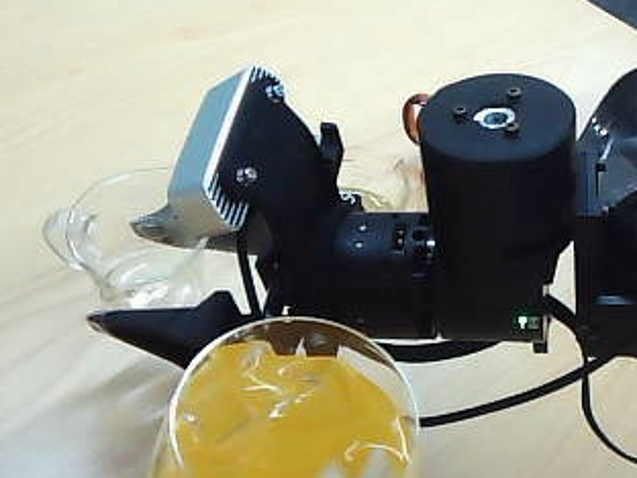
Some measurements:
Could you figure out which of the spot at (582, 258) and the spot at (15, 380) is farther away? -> The spot at (15, 380), I'd say.
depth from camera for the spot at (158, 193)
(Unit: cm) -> Depth: 58.7 cm.
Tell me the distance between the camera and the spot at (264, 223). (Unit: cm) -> Close to 36.8 cm.
